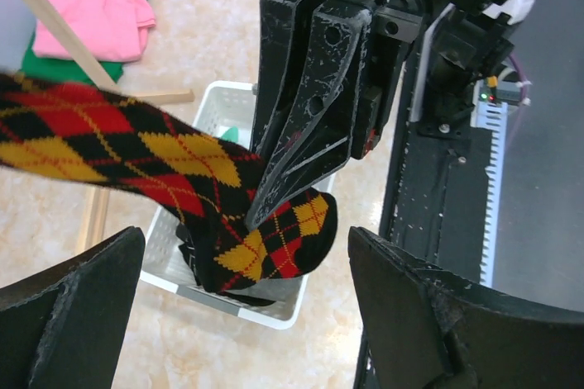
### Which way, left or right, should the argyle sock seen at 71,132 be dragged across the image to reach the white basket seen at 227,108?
Right.

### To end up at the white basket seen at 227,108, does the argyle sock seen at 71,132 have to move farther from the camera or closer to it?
Farther.

